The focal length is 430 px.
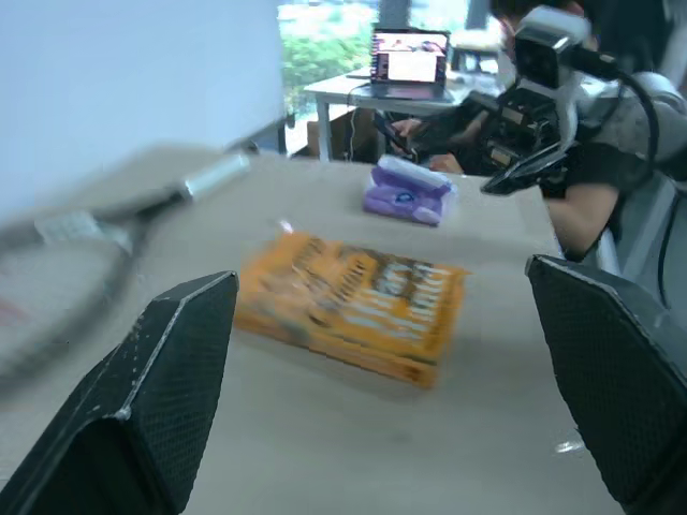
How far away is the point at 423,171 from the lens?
0.572 meters

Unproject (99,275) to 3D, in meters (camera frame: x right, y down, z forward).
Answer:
(-0.258, 0.016, 0.444)

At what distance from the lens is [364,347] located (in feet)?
1.128

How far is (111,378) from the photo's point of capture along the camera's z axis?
6.1 centimetres

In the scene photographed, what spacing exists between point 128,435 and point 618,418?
75 millimetres

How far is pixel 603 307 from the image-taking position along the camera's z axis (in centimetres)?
7.2

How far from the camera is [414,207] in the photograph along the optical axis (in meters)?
0.578

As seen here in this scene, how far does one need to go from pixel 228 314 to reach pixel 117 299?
371 millimetres

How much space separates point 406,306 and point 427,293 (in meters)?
0.026

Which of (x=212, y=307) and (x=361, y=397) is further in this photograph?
(x=361, y=397)

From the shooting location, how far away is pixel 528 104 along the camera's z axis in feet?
1.091

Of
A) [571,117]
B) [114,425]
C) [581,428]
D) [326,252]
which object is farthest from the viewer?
[326,252]

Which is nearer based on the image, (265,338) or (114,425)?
(114,425)

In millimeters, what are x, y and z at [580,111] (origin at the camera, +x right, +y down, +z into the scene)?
(194, -123, 345)

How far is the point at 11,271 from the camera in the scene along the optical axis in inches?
17.17

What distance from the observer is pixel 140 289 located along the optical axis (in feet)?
1.398

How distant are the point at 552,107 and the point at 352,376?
262 mm

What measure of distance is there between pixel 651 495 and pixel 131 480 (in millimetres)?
77

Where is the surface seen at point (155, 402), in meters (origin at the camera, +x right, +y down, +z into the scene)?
(-0.028, 0.021, 0.062)

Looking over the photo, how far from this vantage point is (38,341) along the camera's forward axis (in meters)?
0.357

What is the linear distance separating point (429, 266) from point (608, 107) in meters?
0.199

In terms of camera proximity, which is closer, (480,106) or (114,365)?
(114,365)

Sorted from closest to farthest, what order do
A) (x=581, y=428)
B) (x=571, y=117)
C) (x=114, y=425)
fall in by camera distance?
(x=114, y=425)
(x=581, y=428)
(x=571, y=117)
